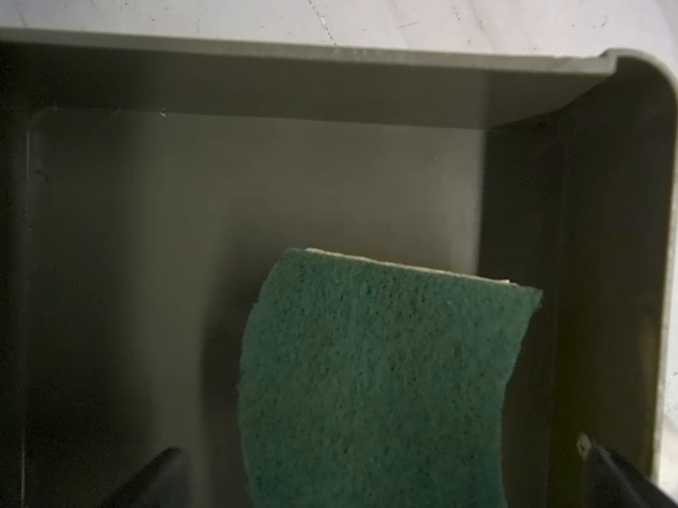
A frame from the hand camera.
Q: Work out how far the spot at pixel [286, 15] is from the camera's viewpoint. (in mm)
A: It's about 292 mm away.
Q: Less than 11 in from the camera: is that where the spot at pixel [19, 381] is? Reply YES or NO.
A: YES
